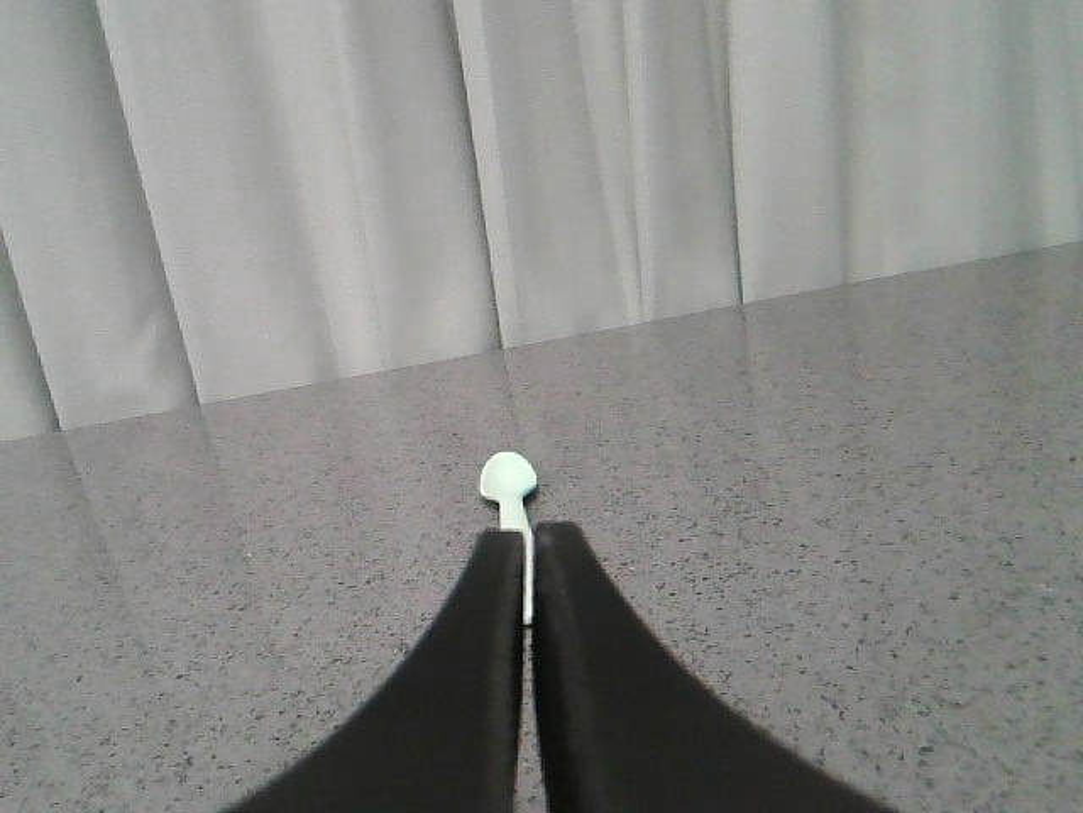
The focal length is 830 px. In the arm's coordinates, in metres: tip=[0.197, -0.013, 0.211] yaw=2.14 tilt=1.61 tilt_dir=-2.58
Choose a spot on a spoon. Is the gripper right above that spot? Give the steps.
Spoon: pixel (510, 478)
Spot straight below the gripper: below the picture
Error right in the picture ≈ -0.022 m
Error up in the picture ≈ 0.313 m
Picture right, in the arm's axes = (cos(yaw), sin(yaw)) = (cos(2.14), sin(2.14)) = (-0.539, 0.842)
Picture up, in the arm's axes = (-sin(yaw), cos(yaw)) = (-0.842, -0.539)
Move = error right * picture right + error up * picture up = -0.022 * (-0.539, 0.842) + 0.313 * (-0.842, -0.539) = (-0.252, -0.187) m
New position = tip + move = (0.197, -0.013) + (-0.252, -0.187) = (-0.055, -0.200) m
Length of the move = sqrt((-0.252)^2 + (-0.187)^2) = 0.314 m
Lined up (within 0.02 m)? 0.314 >= 0.02, so no
